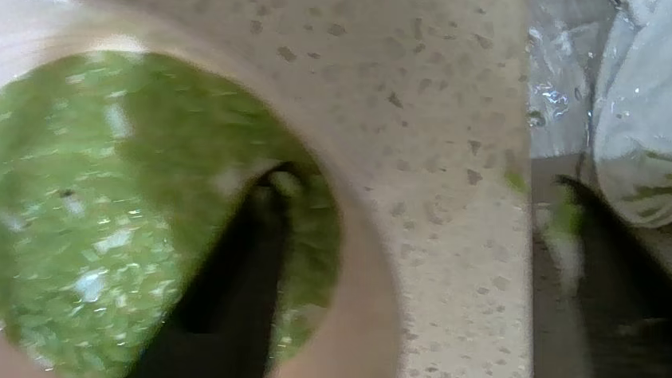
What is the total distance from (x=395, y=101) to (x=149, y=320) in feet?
0.293

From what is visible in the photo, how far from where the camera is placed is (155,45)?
0.125 metres

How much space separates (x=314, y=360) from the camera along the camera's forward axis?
138 millimetres

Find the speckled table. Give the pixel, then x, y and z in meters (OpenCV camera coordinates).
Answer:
(457, 78), at (0.030, -0.028, 0.127)

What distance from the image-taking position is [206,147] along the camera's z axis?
133 millimetres

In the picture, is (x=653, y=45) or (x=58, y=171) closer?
(x=58, y=171)

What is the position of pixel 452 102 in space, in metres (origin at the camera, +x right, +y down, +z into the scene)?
(0.030, -0.022, 0.129)

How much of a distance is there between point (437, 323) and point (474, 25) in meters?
0.084

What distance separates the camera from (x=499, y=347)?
15.4 centimetres

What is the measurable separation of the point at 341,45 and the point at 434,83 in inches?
0.97

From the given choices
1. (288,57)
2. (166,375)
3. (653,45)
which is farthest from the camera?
(653,45)

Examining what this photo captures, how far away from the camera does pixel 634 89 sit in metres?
0.338

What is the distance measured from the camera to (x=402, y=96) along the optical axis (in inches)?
5.06

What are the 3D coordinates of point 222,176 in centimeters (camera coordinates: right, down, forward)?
(-2.9, -0.3, 13.5)

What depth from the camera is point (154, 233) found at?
0.448 ft

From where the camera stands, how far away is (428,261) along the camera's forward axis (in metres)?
0.143

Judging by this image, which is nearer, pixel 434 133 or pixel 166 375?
pixel 166 375

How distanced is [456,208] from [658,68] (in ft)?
0.921
